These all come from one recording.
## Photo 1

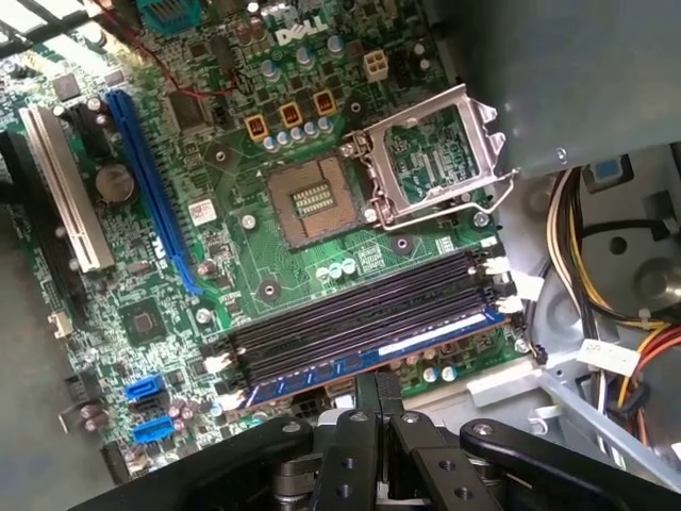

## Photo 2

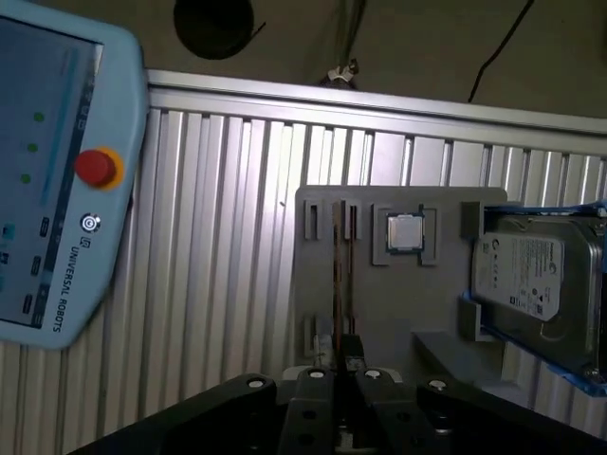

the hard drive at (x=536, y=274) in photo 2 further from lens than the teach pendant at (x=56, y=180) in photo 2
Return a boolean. False
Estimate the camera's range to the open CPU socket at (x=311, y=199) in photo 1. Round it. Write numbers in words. Twenty-two centimetres.
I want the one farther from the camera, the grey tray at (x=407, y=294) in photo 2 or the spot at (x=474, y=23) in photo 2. The spot at (x=474, y=23) in photo 2.
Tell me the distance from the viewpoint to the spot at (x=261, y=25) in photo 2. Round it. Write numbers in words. One hundred fifteen centimetres.
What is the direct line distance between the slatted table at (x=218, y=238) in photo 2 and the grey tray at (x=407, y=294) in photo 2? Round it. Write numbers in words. Nineteen centimetres.
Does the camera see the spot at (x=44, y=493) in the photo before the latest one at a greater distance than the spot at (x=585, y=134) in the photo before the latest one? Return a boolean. True
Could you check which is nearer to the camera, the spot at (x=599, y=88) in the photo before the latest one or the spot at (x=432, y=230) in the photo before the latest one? The spot at (x=599, y=88) in the photo before the latest one.
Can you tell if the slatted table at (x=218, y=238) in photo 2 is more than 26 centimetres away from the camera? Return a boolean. True
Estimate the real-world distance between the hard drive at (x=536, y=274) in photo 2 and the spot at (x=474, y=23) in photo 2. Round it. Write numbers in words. One hundred nineteen centimetres.
